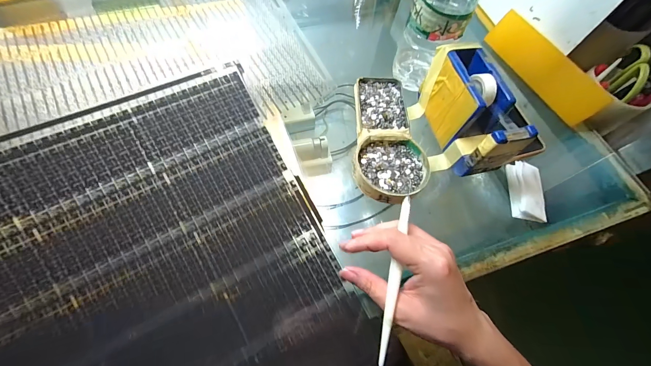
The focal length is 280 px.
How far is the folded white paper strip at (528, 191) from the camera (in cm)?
32.2
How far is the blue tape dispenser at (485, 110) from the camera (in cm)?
31.1
